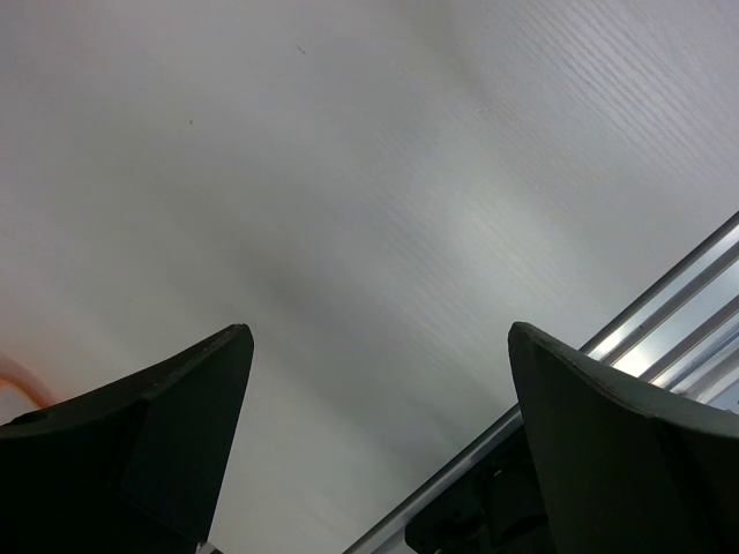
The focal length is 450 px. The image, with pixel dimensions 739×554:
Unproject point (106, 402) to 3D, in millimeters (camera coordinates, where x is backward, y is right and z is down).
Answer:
(-84, -50, 23)

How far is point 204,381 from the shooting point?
0.365 feet

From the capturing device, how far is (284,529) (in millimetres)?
374

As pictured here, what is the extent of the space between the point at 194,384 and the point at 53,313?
303 mm

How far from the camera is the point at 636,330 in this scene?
311 millimetres

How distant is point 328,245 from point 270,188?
54mm

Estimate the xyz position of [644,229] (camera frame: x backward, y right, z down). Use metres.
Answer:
(-0.293, 0.176, -0.032)

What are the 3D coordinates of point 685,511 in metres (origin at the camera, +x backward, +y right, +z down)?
(-0.063, 0.044, 0.033)

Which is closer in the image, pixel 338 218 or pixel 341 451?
pixel 338 218

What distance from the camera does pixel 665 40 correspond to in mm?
264

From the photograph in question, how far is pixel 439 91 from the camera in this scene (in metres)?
0.28

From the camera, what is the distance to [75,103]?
11.53 inches

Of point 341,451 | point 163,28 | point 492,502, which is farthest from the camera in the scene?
point 341,451

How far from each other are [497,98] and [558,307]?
145mm

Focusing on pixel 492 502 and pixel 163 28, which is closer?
pixel 163 28

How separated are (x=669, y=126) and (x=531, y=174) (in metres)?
0.09

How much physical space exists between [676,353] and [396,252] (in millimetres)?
209

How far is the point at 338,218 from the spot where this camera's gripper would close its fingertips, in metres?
0.17

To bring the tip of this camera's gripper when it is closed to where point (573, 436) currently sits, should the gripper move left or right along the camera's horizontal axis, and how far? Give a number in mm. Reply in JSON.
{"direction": "right", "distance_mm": 43}

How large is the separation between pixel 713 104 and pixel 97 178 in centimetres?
39.8

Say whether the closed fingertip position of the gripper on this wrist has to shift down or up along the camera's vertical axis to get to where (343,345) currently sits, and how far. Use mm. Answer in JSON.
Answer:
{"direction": "down", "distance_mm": 30}

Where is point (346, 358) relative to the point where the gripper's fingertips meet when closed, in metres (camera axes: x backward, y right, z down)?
(-0.180, -0.022, 0.040)

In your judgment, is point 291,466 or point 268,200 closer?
point 268,200

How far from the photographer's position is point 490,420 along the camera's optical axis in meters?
0.34

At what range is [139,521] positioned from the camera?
0.270 ft

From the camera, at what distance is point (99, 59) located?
28.5cm

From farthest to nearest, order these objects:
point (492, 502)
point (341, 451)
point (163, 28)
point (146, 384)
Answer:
point (341, 451), point (492, 502), point (163, 28), point (146, 384)
